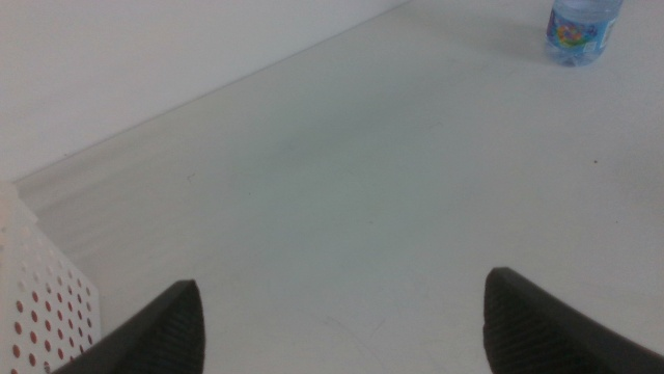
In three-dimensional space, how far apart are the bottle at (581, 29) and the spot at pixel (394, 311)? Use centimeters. 34.9 centimeters
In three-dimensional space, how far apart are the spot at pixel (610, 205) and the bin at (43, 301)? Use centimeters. 46.8 centimeters
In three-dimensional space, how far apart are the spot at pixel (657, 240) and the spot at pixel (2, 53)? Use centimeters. 62.0 centimeters
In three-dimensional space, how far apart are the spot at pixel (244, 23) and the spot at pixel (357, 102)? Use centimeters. 16.4 centimeters
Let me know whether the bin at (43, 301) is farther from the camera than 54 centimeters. No
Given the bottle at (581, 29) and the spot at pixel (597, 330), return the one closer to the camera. The spot at pixel (597, 330)
